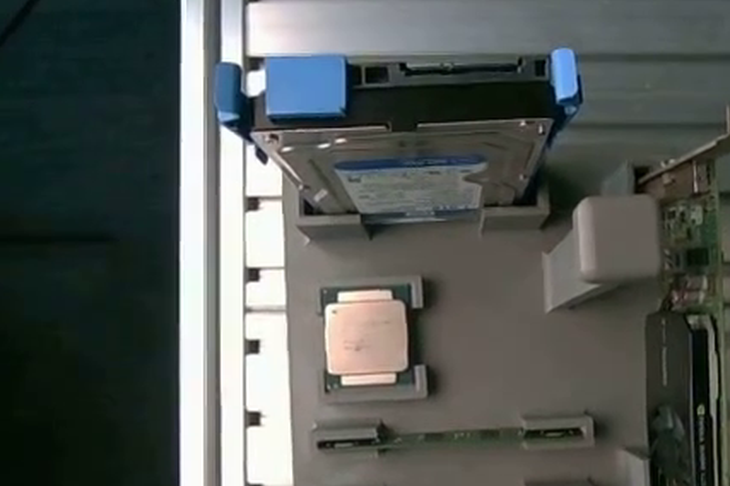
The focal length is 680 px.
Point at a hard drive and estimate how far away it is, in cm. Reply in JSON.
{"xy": [412, 171], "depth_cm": 26.8}
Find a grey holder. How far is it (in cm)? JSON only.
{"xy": [477, 341], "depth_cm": 36.5}
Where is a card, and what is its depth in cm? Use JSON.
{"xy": [688, 409], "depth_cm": 29.6}
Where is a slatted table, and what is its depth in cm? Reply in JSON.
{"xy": [600, 16], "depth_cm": 38.9}
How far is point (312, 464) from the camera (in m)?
0.364
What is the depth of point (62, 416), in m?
1.213
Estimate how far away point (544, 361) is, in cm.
36.5
